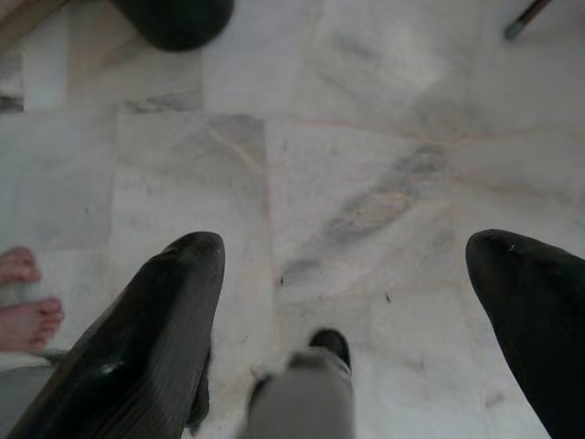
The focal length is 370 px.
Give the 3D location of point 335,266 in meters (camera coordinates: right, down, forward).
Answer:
(0.077, 0.091, 0.647)

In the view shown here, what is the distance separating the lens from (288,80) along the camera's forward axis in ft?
2.338

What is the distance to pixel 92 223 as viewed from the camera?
753 mm

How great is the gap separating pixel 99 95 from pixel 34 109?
15.6cm

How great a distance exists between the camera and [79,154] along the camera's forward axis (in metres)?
0.809

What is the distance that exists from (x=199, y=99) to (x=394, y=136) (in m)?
0.397

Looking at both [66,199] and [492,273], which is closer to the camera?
[492,273]

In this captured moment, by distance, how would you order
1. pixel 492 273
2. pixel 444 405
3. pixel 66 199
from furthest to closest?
1. pixel 66 199
2. pixel 444 405
3. pixel 492 273

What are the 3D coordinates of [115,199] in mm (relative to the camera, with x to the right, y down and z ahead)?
(-359, -29, 756)

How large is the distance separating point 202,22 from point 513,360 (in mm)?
866

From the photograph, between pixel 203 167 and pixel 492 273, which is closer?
pixel 492 273

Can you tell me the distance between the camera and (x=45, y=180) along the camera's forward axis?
0.810 m

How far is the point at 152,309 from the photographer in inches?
2.39

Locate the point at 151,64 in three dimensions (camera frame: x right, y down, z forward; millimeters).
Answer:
(-312, -333, 824)

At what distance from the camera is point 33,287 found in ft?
2.409

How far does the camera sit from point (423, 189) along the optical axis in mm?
657

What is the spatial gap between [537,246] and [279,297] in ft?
1.942

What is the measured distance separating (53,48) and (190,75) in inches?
13.54

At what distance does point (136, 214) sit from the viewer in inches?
28.76

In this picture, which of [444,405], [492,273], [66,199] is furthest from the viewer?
[66,199]

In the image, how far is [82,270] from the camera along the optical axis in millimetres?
728

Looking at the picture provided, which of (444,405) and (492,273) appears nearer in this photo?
(492,273)

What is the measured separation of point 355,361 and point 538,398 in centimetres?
58.0
